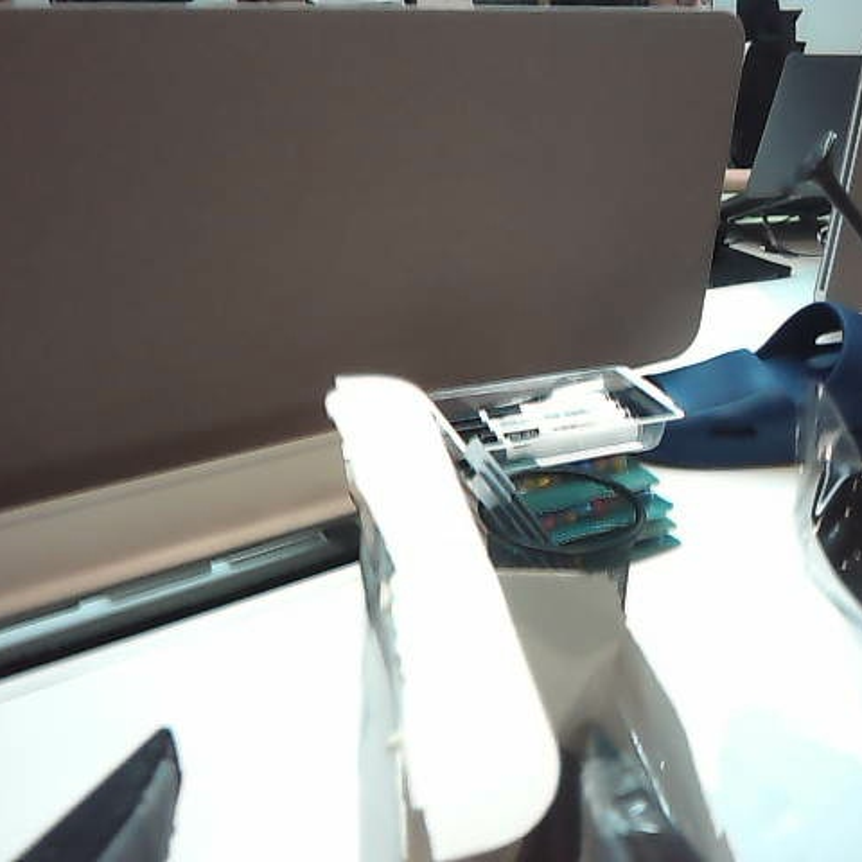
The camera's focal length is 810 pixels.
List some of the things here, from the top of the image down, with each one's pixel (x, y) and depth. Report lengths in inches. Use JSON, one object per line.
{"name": "laptop", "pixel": [816, 94], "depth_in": 44.8}
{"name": "clear plastic tray", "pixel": [548, 419], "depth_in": 23.8}
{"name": "black cable", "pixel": [616, 545], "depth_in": 16.5}

